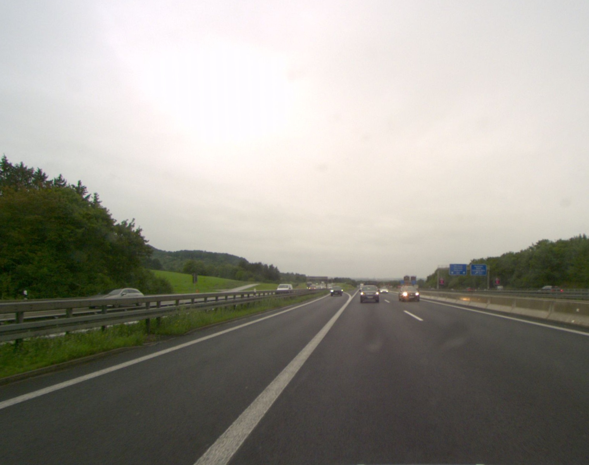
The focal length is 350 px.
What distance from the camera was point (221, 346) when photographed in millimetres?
10553

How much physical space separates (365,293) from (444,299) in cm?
729

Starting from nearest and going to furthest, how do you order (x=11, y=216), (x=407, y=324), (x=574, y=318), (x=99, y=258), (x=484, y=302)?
(x=574, y=318) → (x=407, y=324) → (x=484, y=302) → (x=11, y=216) → (x=99, y=258)

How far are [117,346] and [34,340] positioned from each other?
216cm

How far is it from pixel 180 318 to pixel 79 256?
25.0 metres

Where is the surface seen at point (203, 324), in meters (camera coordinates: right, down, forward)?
(-3.57, 3.84, 15.11)

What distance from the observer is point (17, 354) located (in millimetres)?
8097

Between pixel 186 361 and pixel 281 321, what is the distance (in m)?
8.90

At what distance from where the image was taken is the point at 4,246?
2977cm

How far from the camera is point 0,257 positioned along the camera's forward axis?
31002mm

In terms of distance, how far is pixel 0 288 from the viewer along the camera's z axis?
28274mm

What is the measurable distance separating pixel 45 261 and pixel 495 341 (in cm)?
3221

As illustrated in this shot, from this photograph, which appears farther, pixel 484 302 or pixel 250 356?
pixel 484 302

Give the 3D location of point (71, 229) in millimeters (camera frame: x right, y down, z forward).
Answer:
(-17617, 173, 33434)

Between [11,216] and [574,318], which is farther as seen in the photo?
[11,216]

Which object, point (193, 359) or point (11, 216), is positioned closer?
point (193, 359)

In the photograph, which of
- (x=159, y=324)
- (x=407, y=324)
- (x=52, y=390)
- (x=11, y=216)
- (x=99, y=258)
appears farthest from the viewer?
(x=99, y=258)

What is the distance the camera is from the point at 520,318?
1391 centimetres

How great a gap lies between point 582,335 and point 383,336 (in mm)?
6152

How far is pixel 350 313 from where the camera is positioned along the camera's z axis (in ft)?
67.4

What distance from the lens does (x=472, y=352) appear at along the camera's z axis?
7.48 m

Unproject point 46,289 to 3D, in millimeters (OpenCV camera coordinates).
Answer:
(-18439, 4706, 30981)

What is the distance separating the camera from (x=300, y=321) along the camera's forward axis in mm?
16774
